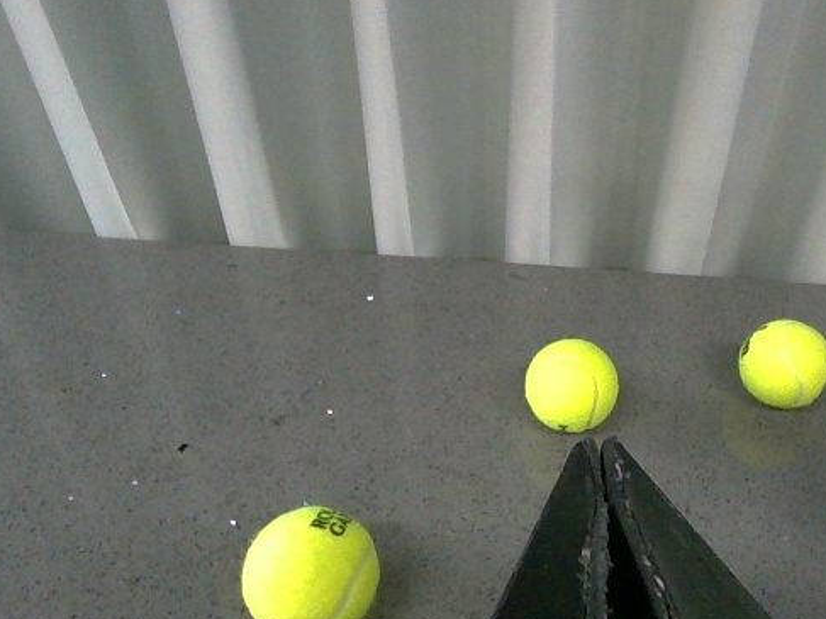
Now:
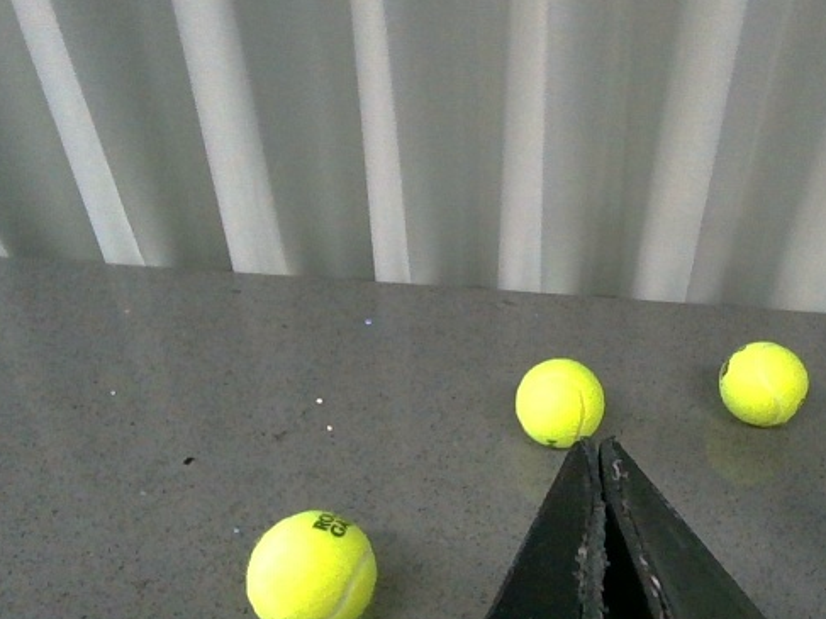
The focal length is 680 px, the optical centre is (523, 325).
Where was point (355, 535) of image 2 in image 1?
[356, 532]
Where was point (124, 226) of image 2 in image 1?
[115, 198]
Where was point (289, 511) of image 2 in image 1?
[288, 502]
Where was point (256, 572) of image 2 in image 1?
[253, 573]
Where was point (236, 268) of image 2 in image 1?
[232, 242]
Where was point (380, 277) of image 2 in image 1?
[382, 248]
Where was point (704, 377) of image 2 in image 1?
[722, 355]
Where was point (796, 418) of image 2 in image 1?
[820, 399]
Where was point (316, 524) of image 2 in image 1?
[314, 523]
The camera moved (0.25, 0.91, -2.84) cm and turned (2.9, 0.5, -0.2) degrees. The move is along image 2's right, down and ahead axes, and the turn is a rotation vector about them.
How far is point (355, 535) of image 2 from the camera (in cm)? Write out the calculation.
In image 1: (356, 532)
Lens distortion: small
With the camera's turn undone = (356, 532) rotated by (-2.9, -0.5, 0.2) degrees = (346, 570)
Shift in y = 570 - 535 = 35 px
Pixels from centre = 570 - 325 = 245 px
Depth = (focal length × move down - pixels from centre × move ahead) / shift = (680 × 0.91 - 245 × (-2.84)) / 35 = (618.8 - (-695.8)) / 35 = 1314.6 / 35 = 37.6 cm
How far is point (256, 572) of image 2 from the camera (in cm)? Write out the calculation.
In image 1: (253, 573)
Lens distortion: small
With the camera's turn undone = (253, 573) rotated by (-2.9, -0.5, 0.2) degrees = (240, 613)
Shift in y = 613 - 572 = 41 px
Pixels from centre = 613 - 325 = 288 px
Depth = (focal length × move down - pixels from centre × move ahead) / shift = (680 × 0.91 - 288 × (-2.84)) / 41 = (618.8 - (-817.92)) / 41 = 1436.72 / 41 = 35.0 cm
